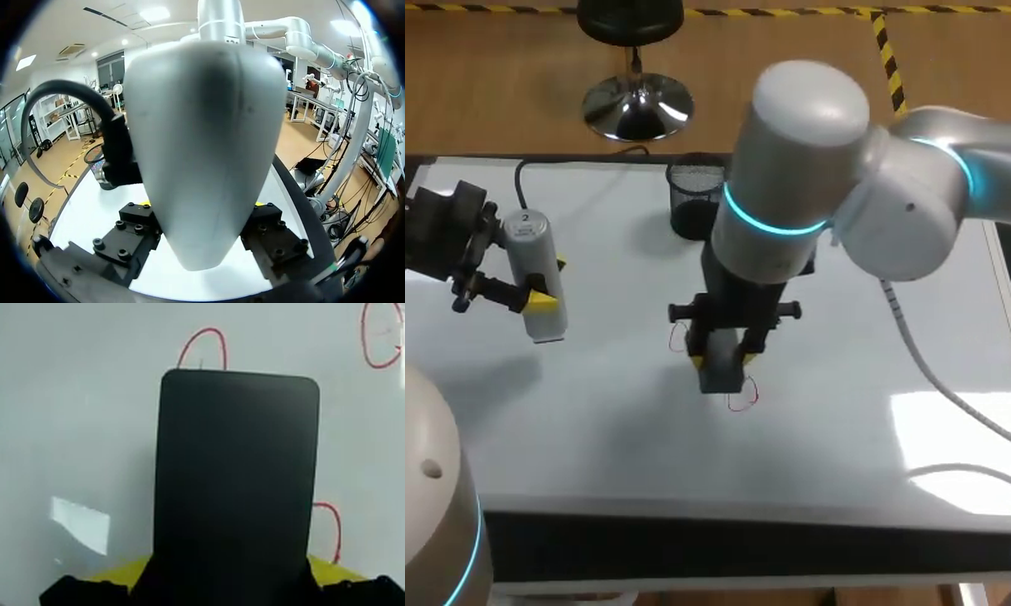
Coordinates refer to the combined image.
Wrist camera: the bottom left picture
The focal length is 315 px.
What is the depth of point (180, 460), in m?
0.09
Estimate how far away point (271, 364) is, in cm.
17.3
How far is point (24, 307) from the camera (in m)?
0.21
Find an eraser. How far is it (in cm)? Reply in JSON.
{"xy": [236, 524], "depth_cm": 9.0}
